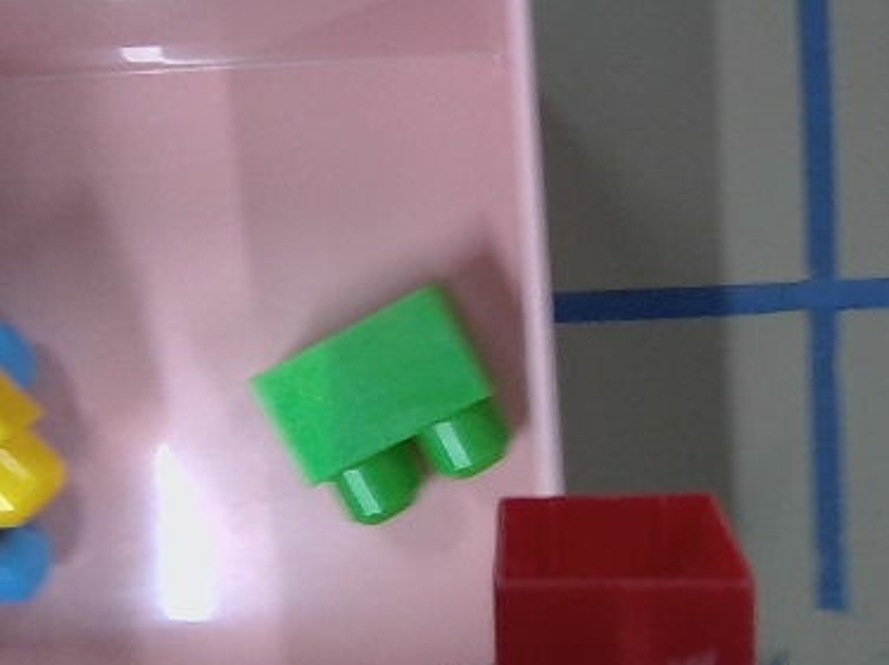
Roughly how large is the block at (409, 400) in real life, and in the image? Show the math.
True span: about 6.2 cm
Edges: (295, 460), (481, 363)
Span in the image = sqrt((481 - 295)^2 + (460 - 363)^2) = 210 px
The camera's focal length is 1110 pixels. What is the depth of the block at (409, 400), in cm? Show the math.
Depth = focal length * true span / span in the image = 1110 * 6.2 / 210 = 32.8 cm
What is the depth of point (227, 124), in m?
0.352
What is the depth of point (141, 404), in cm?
36.4
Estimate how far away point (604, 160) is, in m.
0.348
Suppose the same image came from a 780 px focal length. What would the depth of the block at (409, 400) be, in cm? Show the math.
Depth = focal length * true span / span in the image = 780 * 6.2 / 210 = 23.0 cm
